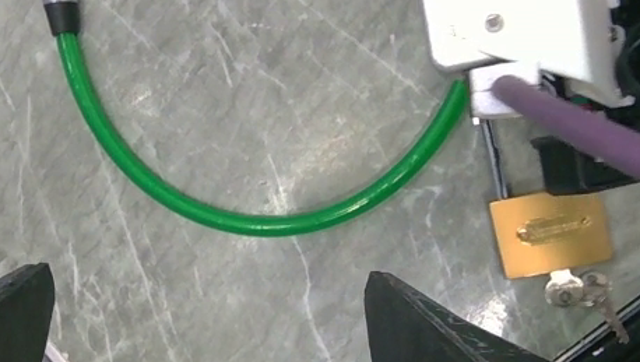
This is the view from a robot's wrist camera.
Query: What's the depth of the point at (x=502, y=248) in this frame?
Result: 13.9 inches.
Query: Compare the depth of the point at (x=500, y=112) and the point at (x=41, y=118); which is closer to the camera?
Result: The point at (x=500, y=112).
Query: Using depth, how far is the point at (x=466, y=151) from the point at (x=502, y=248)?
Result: 2.3 inches.
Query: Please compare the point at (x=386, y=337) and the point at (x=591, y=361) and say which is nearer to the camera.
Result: The point at (x=386, y=337).
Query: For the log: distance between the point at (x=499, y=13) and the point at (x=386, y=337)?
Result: 4.4 inches.
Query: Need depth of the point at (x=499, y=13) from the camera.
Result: 7.7 inches.
